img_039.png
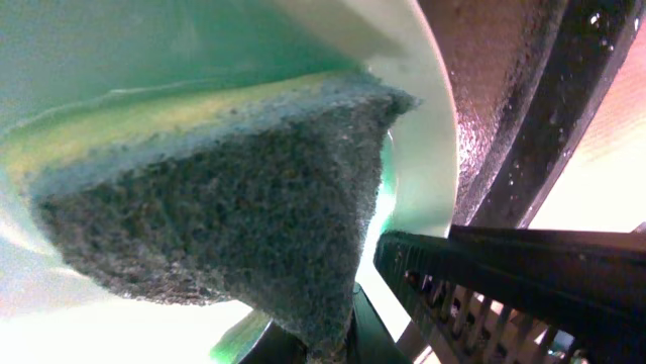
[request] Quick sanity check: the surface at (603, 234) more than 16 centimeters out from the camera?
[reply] no
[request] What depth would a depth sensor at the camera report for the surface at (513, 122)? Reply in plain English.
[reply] The depth is 13.5 centimeters.
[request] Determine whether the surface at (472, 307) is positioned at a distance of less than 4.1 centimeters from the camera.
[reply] no
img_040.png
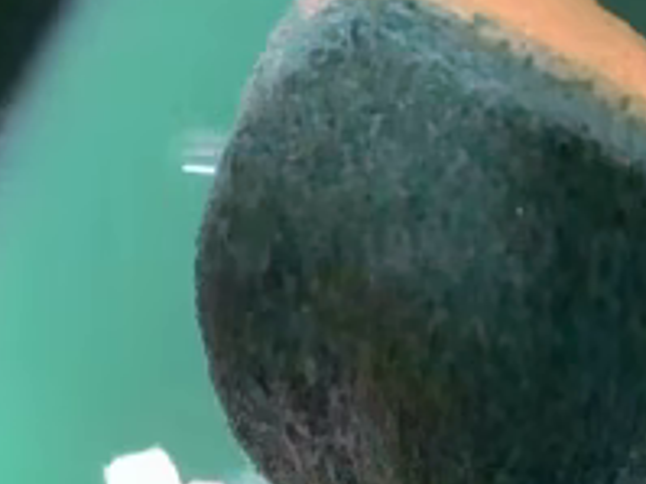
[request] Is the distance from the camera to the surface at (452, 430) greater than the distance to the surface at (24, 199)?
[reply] no
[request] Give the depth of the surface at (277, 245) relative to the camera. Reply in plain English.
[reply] Close to 8.4 centimeters.
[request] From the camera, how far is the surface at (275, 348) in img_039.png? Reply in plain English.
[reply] Roughly 5.8 centimeters from the viewpoint.
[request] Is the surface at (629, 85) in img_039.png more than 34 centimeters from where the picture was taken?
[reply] no
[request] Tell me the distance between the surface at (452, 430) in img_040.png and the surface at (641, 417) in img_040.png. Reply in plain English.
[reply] ~1.4 centimeters
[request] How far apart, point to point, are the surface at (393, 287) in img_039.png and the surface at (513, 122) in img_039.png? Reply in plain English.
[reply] The distance is about 8.6 centimeters.
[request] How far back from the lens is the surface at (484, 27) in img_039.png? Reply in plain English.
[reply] Maybe 9.9 centimeters.
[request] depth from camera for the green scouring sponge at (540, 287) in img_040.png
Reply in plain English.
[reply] Depth: 7.3 centimeters.
